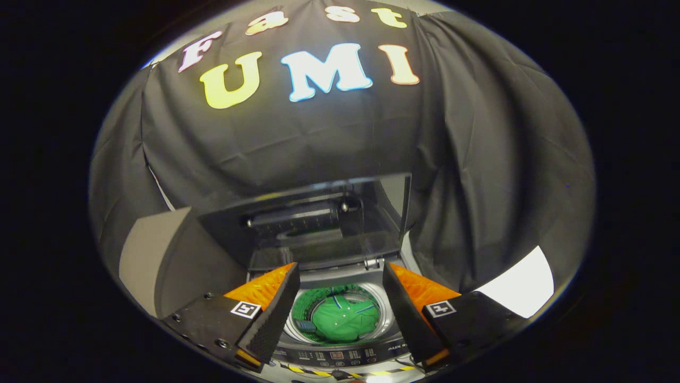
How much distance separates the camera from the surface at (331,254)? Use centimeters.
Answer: 33.2cm.
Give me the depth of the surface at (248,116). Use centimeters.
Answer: 58.0cm.
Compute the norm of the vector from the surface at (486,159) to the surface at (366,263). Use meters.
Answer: 0.710m.
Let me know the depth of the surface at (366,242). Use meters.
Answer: 0.326m.
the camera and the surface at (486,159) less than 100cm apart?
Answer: Yes.
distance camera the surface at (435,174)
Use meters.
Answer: 0.936m.
